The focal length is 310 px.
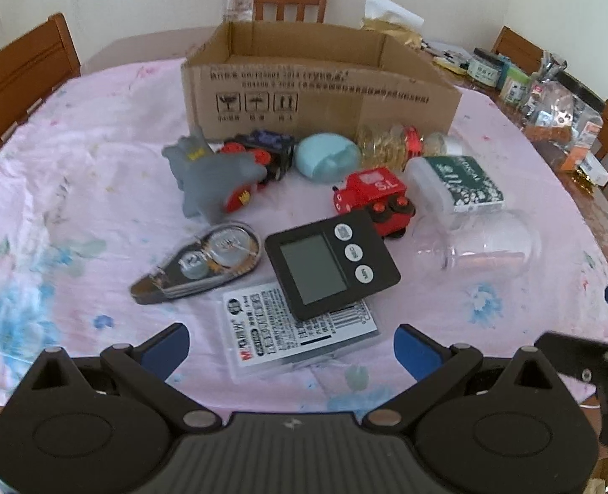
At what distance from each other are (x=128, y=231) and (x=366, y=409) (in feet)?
0.637

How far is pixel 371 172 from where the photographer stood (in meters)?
0.225

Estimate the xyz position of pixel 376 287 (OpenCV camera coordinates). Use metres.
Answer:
(0.041, 0.023, 0.173)

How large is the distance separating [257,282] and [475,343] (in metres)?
0.147

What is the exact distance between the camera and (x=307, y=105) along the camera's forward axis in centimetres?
24.8

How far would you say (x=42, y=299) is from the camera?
153 mm

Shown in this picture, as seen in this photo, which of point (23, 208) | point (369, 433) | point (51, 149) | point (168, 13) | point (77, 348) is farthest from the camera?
point (168, 13)

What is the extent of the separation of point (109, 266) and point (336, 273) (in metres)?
0.148

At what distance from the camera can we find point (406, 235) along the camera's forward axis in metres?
0.226

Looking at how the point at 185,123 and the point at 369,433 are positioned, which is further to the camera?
the point at 185,123

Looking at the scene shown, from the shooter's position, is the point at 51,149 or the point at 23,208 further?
the point at 51,149

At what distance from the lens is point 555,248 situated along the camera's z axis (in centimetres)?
24.3

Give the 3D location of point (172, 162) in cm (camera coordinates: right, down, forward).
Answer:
(-9.4, -6.1, 20.6)

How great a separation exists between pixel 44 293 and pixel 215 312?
0.410ft

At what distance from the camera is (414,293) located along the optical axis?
196 millimetres

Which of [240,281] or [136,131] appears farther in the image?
[136,131]

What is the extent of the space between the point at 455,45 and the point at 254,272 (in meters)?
1.658

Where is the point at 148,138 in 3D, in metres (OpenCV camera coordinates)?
(-0.151, -0.107, 0.267)

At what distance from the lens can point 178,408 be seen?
0.061 m

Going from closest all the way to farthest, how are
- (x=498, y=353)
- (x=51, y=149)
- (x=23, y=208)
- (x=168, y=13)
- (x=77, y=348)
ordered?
(x=77, y=348) → (x=498, y=353) → (x=23, y=208) → (x=51, y=149) → (x=168, y=13)

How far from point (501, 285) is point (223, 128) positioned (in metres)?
0.266

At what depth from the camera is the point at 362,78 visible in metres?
0.231

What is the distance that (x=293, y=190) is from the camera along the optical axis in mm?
241
